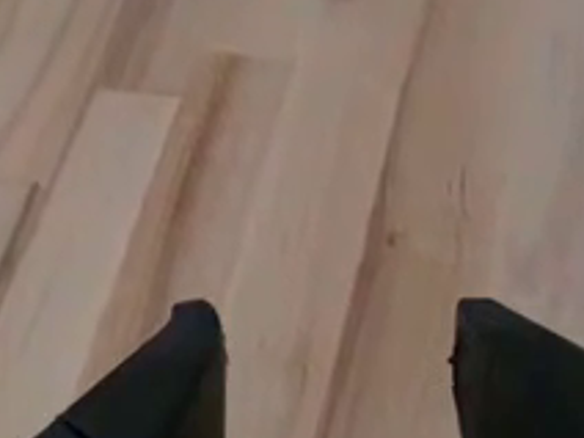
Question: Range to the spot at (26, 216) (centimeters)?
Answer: 37.1 cm

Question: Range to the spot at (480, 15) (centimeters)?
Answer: 37.2 cm

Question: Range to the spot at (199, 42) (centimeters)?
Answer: 39.4 cm

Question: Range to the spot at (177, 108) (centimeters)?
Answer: 38.1 cm

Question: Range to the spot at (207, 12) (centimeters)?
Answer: 40.1 cm

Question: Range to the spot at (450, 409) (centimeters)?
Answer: 30.5 cm

